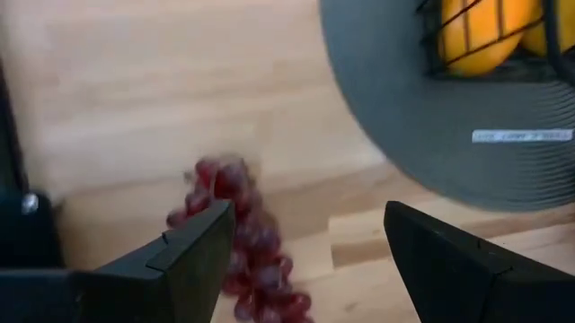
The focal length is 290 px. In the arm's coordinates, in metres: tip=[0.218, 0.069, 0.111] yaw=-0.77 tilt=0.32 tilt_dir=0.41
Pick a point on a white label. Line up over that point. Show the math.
White label: pixel (555, 135)
Spot straight below the gripper: (283, 179)
Offset right in the image ~ 0.245 m
Offset up in the image ~ 0.037 m
Image right, in the arm's axes = (cos(yaw), sin(yaw)) = (cos(-0.77), sin(-0.77)) = (0.718, -0.696)
Image up, in the arm's axes = (-sin(yaw), cos(yaw)) = (0.696, 0.718)
Move = offset right * image right + offset up * image up = 0.245 * (0.718, -0.696) + 0.037 * (0.696, 0.718) = (0.202, -0.144) m
New position = tip + move = (0.218, 0.069) + (0.202, -0.144) = (0.420, -0.075) m
Distance to move = sqrt(0.202**2 + (-0.144)**2) = 0.248 m
Already lined up (within 0.02 m)? 0.248 >= 0.02, so no
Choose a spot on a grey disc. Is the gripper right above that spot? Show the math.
Grey disc: pixel (420, 113)
Spot straight below the gripper: (283, 179)
Offset right in the image ~ 0.115 m
Offset up in the image ~ 0.054 m
Image right, in the arm's axes = (cos(yaw), sin(yaw)) = (cos(-0.77), sin(-0.77)) = (0.718, -0.696)
Image up, in the arm's axes = (-sin(yaw), cos(yaw)) = (0.696, 0.718)
Move = offset right * image right + offset up * image up = 0.115 * (0.718, -0.696) + 0.054 * (0.696, 0.718) = (0.120, -0.041) m
New position = tip + move = (0.218, 0.069) + (0.120, -0.041) = (0.338, 0.028) m
Distance to move = sqrt(0.120**2 + (-0.041)**2) = 0.127 m
Lined up (within 0.02 m)? 0.127 >= 0.02, so no
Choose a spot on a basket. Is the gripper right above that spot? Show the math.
Basket: pixel (526, 67)
Spot straight below the gripper: (283, 179)
Offset right in the image ~ 0.212 m
Offset up in the image ~ 0.094 m
Image right, in the arm's axes = (cos(yaw), sin(yaw)) = (cos(-0.77), sin(-0.77)) = (0.718, -0.696)
Image up, in the arm's axes = (-sin(yaw), cos(yaw)) = (0.696, 0.718)
Move = offset right * image right + offset up * image up = 0.212 * (0.718, -0.696) + 0.094 * (0.696, 0.718) = (0.218, -0.080) m
New position = tip + move = (0.218, 0.069) + (0.218, -0.080) = (0.436, -0.011) m
Distance to move = sqrt(0.218**2 + (-0.080)**2) = 0.232 m
Lined up (within 0.02 m)? 0.232 >= 0.02, so no
